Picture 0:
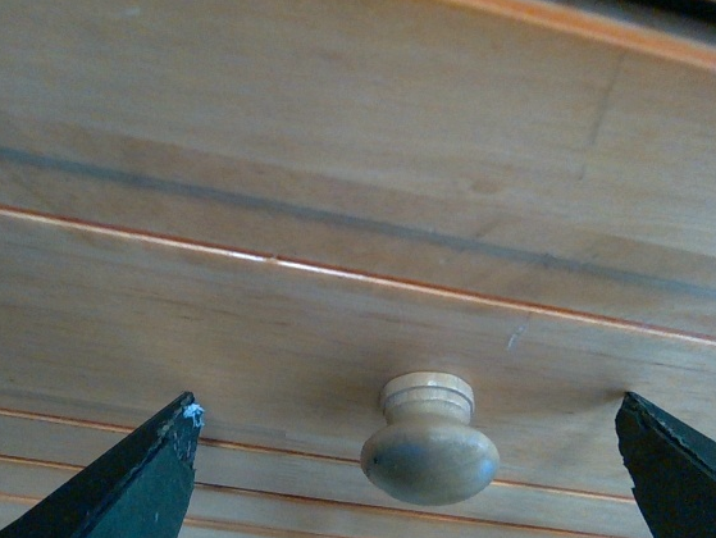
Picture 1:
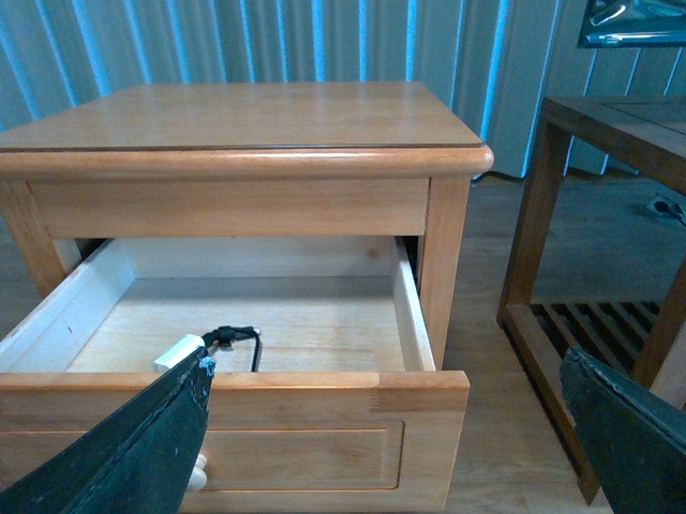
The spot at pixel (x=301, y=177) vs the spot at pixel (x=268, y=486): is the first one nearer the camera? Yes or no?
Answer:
no
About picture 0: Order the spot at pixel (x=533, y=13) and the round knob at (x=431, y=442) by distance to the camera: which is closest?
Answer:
The spot at pixel (x=533, y=13) is closer.
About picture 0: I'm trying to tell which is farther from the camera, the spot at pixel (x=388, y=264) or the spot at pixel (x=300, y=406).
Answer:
The farther one is the spot at pixel (x=300, y=406).
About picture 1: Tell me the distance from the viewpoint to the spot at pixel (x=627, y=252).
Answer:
Close to 1187 millimetres.
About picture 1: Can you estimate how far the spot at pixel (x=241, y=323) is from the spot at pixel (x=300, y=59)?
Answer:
1191 millimetres or so.
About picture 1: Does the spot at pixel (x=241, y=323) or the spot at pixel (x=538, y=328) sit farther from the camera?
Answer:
The spot at pixel (x=538, y=328) is further away.
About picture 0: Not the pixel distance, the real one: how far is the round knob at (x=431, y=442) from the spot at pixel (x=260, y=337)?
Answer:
35 millimetres
